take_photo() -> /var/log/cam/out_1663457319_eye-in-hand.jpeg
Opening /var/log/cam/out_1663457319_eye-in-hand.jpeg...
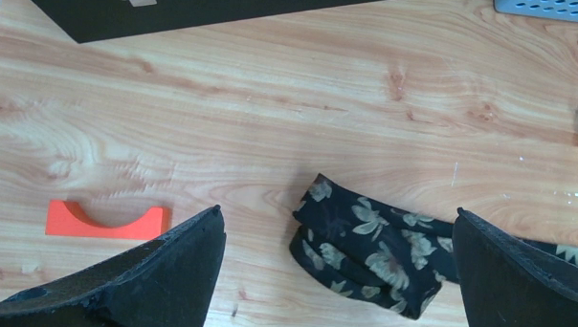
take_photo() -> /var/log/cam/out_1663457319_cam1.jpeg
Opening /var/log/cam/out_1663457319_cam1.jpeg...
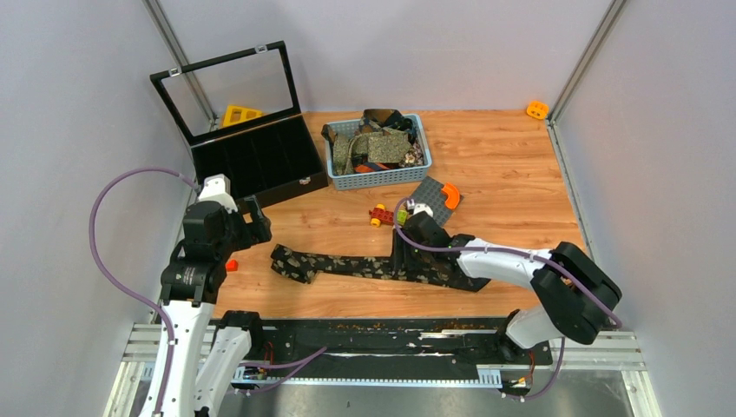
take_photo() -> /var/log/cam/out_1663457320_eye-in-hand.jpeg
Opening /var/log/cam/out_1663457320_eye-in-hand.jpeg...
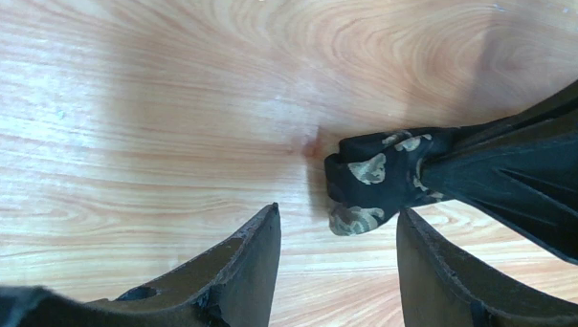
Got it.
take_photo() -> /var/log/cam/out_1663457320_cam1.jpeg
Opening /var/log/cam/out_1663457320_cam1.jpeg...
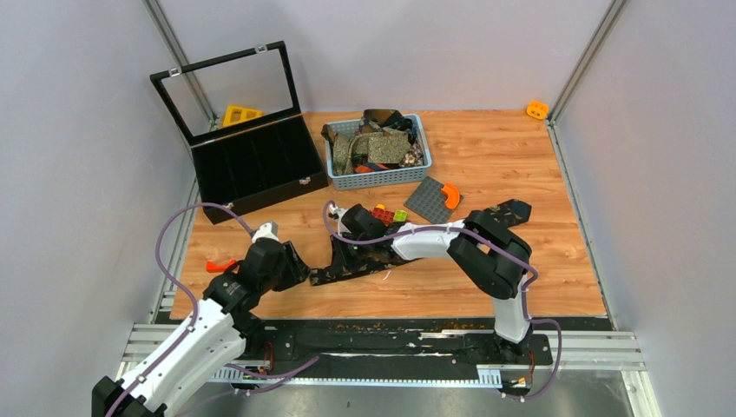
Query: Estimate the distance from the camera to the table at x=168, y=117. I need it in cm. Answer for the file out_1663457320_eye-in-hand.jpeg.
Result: Approximately 16.8 centimeters
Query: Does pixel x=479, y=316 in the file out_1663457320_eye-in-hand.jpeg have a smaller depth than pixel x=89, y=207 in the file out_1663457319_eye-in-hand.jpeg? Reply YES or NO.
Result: YES
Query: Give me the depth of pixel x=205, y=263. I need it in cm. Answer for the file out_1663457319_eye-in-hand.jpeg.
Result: Approximately 13.0 centimeters
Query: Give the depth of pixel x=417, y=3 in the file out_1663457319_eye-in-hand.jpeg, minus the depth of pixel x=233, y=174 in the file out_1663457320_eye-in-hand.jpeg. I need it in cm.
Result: 19.3 centimeters
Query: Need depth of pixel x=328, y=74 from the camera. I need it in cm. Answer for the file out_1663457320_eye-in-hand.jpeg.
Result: Approximately 18.4 centimeters
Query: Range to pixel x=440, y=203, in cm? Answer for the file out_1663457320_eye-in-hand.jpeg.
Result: Approximately 22.4 centimeters
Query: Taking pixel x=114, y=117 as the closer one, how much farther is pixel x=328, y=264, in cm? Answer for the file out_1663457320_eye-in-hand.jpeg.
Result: Approximately 4.7 centimeters
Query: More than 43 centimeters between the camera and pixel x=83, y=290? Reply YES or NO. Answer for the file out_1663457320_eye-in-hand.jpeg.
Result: NO
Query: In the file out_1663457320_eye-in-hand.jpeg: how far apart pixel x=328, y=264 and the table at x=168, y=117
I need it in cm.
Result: Approximately 10.4 centimeters
